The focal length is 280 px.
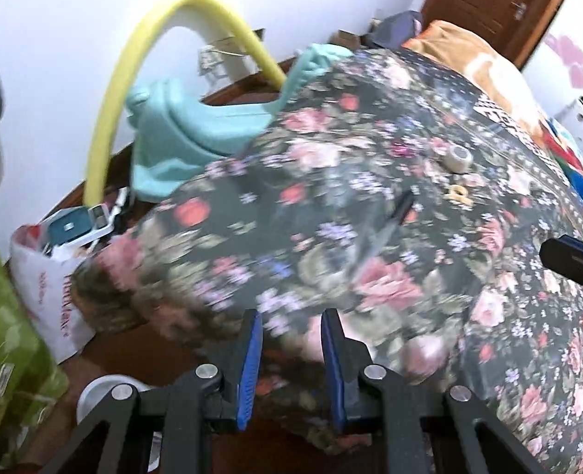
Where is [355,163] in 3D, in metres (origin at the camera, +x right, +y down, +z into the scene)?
(0.061, -0.070, 0.261)

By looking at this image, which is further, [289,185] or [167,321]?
[289,185]

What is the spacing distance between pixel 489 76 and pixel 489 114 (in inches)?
5.05

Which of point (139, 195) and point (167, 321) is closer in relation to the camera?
point (167, 321)

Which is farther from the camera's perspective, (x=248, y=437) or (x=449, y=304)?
(x=248, y=437)

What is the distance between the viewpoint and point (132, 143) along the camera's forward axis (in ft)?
2.438

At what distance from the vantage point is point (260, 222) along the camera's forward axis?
0.232 m

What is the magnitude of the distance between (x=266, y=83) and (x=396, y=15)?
120.6 cm

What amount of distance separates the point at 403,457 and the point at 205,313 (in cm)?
16.6

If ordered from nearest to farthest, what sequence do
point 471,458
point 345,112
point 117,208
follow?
1. point 471,458
2. point 345,112
3. point 117,208

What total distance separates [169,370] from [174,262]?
520mm

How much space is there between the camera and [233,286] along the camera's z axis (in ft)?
0.617

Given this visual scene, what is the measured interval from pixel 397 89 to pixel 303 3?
38.43 inches

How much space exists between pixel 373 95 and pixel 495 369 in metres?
0.362

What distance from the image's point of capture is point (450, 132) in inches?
15.25

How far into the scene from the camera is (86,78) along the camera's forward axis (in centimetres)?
47.7

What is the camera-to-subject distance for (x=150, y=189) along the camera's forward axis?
25.36 inches

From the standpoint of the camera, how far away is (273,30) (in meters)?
0.943

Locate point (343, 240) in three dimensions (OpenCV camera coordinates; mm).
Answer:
(42, 3, 231)

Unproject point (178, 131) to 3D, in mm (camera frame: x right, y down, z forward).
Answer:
(-261, -246, 587)

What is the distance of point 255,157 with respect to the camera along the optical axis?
262mm

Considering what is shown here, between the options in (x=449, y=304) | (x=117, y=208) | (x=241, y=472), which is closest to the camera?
(x=449, y=304)

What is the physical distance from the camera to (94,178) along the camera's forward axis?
2.159ft
